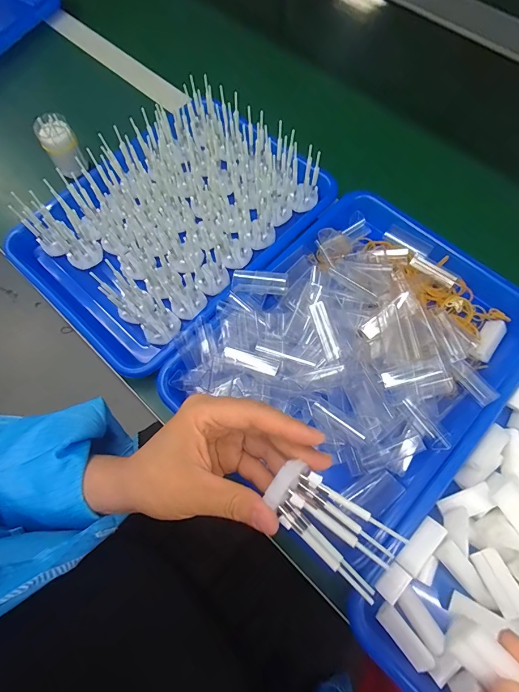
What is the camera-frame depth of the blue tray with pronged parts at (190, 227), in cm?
39.9
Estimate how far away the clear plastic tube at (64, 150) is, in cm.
43.4
